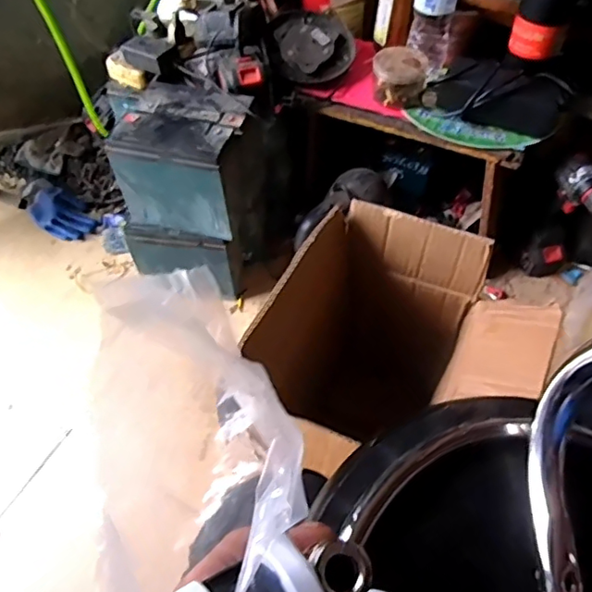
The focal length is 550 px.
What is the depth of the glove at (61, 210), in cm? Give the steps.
Endpoints: (26, 188), (95, 232)
Actual size ≈ 17.2 cm
Size in pixels = √((95 - 26)² + (232 - 188)²) = 82 px
Depth = focal length · actual size / size in pixels = 550 · 17.2 / 82 = 115.4 cm
